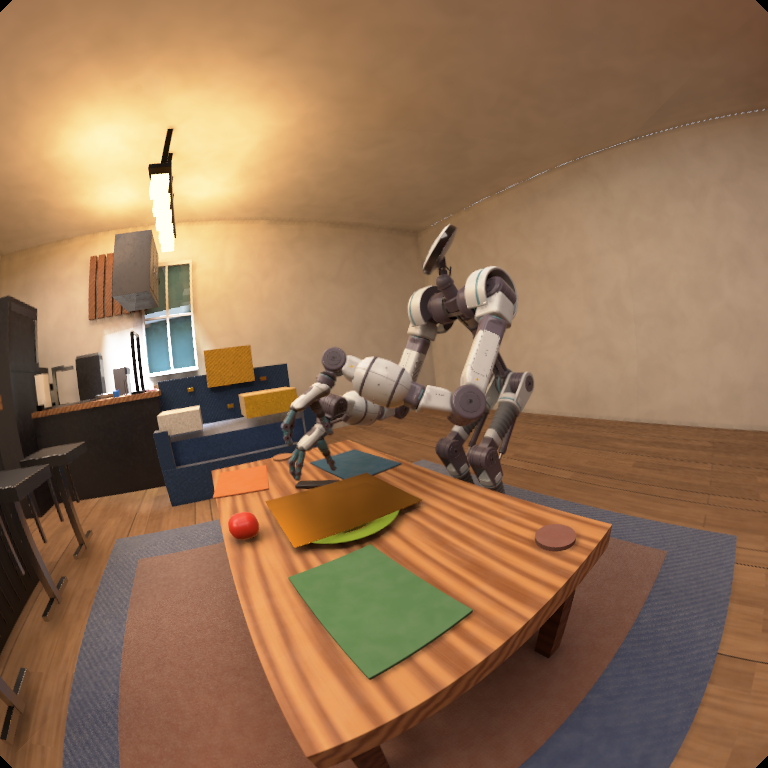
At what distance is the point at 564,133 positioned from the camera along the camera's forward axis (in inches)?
84.65

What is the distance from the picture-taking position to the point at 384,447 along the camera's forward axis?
129.07 inches

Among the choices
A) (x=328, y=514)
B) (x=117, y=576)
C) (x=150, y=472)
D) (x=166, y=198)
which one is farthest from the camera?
(x=150, y=472)

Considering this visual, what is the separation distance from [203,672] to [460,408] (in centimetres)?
124.5

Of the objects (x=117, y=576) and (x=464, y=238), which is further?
(x=464, y=238)

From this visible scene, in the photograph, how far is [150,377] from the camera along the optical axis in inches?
123.22

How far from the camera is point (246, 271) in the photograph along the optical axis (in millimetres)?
3727

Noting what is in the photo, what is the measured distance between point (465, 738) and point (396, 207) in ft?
16.177

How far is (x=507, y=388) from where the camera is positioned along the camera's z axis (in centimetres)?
145.1

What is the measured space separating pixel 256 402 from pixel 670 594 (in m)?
2.786

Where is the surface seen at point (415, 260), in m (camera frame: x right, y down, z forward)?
(0.532, -2.087, 5.160)

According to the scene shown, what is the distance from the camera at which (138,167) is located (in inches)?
73.37

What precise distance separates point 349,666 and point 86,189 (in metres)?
3.944

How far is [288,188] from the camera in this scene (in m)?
3.109

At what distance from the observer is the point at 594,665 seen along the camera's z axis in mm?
534

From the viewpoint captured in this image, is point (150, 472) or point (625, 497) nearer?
point (625, 497)

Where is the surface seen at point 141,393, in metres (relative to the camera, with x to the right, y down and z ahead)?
(-2.198, 0.086, 2.347)

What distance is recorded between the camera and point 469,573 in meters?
0.569

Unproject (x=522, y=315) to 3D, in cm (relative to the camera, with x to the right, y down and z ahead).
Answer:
(175.6, -86.8, 376.9)

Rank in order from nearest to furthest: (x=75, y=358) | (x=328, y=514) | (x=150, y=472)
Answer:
(x=328, y=514) < (x=150, y=472) < (x=75, y=358)

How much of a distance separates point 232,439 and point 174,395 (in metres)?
0.926

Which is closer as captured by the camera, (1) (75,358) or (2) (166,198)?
(2) (166,198)

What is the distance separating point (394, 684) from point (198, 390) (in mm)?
3093
